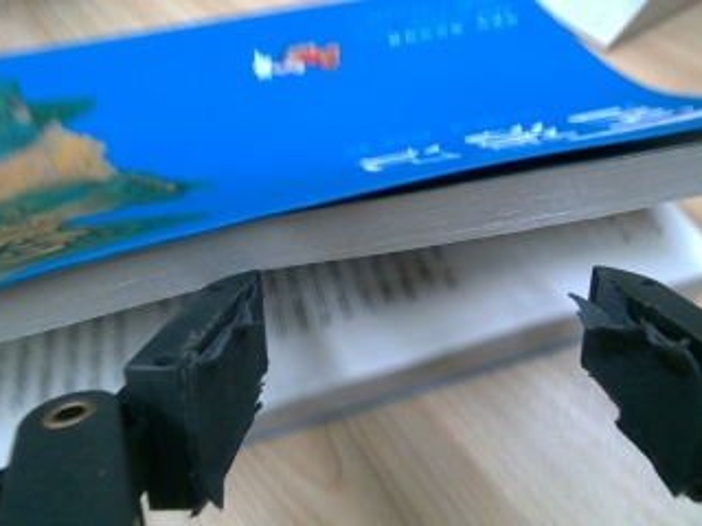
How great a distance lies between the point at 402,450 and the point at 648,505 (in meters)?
0.069

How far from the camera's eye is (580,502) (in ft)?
0.415

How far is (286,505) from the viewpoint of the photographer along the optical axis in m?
0.131

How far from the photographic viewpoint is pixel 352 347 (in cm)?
13.7

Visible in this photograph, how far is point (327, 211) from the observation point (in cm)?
10.0

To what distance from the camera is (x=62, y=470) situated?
0.054m

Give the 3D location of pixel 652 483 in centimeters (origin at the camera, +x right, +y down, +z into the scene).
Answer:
(8.5, 6.2, 12.8)

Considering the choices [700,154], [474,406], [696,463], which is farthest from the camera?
[474,406]

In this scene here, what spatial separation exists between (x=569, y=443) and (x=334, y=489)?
6.9 cm

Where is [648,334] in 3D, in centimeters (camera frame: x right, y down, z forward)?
(4.7, 1.1, 7.2)

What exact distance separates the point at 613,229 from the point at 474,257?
1.92 inches

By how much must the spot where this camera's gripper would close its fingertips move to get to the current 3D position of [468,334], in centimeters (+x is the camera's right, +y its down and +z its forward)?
(1.7, 1.4, 2.5)

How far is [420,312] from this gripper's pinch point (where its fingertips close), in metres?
0.031

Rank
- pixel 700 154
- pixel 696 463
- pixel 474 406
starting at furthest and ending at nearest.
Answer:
pixel 474 406, pixel 700 154, pixel 696 463

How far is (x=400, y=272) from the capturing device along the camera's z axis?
148 millimetres

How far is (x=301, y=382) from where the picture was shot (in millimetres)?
134

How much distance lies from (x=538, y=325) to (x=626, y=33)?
0.611 feet

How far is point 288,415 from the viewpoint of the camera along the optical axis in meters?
0.137

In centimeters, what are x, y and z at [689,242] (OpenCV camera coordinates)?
(11.2, -0.7, 14.9)

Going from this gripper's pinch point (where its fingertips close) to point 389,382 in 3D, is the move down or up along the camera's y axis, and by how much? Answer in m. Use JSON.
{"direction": "down", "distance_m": 0.028}

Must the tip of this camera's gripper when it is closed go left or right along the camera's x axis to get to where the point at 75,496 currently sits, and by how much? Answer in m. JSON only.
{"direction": "left", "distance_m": 0.045}

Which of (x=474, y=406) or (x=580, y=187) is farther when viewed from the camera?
(x=474, y=406)

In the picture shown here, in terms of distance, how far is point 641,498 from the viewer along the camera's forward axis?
126mm

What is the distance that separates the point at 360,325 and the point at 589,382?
0.074 meters

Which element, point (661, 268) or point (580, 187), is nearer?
point (580, 187)

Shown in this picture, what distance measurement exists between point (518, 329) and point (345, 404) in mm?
56

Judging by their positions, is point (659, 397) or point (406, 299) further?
point (406, 299)
